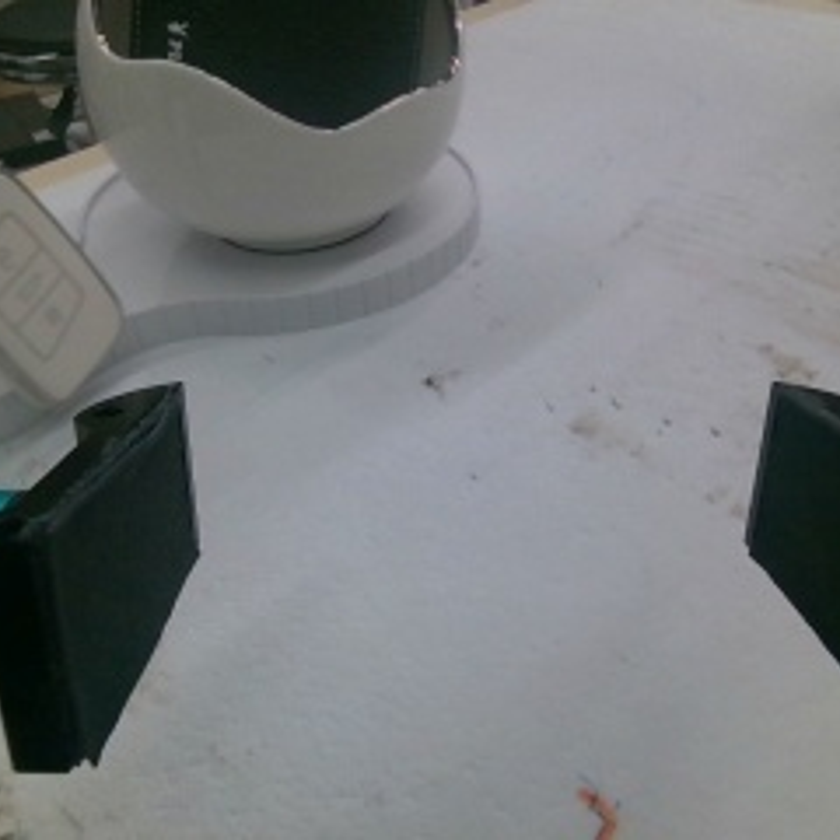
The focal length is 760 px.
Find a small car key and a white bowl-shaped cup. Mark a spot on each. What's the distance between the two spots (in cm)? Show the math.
Small car key: at (54, 344), depth: about 22.6 cm
White bowl-shaped cup: at (274, 183), depth: about 24.9 cm
Offset across the image: about 8.3 cm
Depth offset = 24.9 - 22.6 = 2.3 cm
Distance = sqrt(offset across the image^2 + depth offset^2) = sqrt(8.3^2 + 2.3^2) = 8.6 cm
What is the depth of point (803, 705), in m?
0.17
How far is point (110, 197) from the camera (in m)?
0.34
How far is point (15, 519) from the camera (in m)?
0.07
